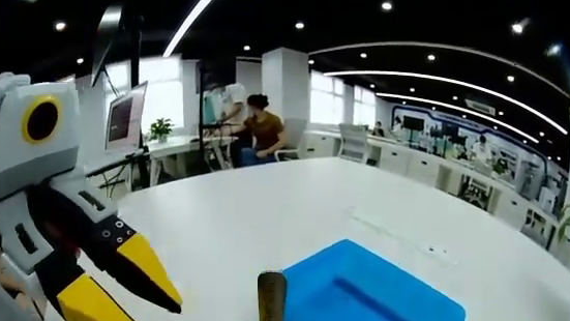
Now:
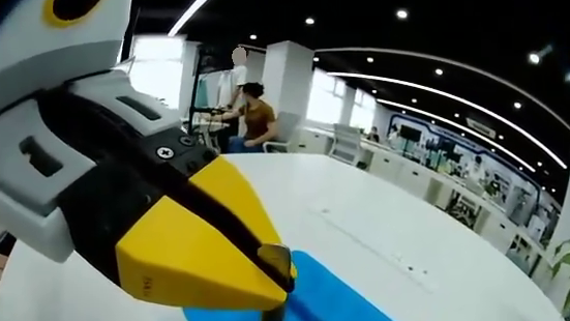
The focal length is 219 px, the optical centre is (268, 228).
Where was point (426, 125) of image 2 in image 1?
[428, 113]
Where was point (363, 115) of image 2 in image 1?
[365, 111]
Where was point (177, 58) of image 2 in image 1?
[176, 78]
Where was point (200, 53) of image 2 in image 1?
[200, 70]
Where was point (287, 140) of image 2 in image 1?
[296, 146]
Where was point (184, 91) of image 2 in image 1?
[188, 110]
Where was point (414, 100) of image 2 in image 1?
[412, 90]
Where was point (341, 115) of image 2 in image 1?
[344, 114]
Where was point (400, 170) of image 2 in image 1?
[409, 161]
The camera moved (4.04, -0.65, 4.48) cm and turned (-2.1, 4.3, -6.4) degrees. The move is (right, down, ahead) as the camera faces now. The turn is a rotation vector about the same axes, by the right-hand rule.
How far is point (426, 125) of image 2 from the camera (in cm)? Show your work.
Same point in image 1: (428, 113)
Lens distortion: too large to triangulate
Depth ≈ 436.4 cm
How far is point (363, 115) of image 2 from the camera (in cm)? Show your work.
Same point in image 1: (365, 111)
Lens distortion: too large to triangulate
Depth ≈ 519.0 cm
